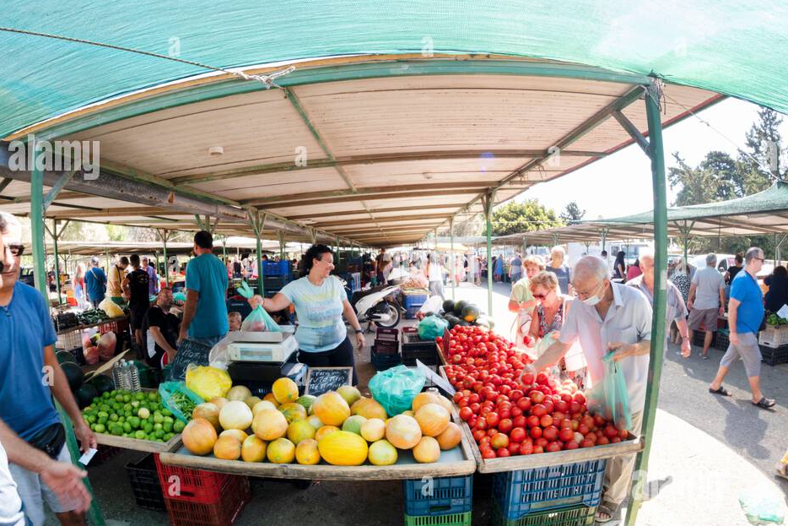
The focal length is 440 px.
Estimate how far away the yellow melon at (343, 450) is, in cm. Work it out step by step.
Edges: (317, 447), (368, 447)
True size ≈ 32.7 cm
Size in pixels = 368 − 317 = 51 px
Depth = focal length × true size / size in pixels = 440 × 32.7 / 51 = 282.1 cm
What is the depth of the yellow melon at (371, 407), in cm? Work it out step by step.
Edges: (351, 409), (386, 411)
True size ≈ 25.5 cm
Size in pixels = √((386 − 351)² + (411 − 409)²) = 35 px
Depth = focal length × true size / size in pixels = 440 × 25.5 / 35 = 320.6 cm
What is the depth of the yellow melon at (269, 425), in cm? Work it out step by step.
Edges: (251, 425), (288, 425)
True size ≈ 25.1 cm
Size in pixels = 288 − 251 = 37 px
Depth = focal length × true size / size in pixels = 440 × 25.1 / 37 = 298.5 cm
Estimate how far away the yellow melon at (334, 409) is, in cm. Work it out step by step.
Edges: (318, 397), (344, 420)
True size ≈ 25.0 cm
Size in pixels = √((344 − 318)² + (420 − 397)²) = 35 px
Depth = focal length × true size / size in pixels = 440 × 25.0 / 35 = 314.3 cm
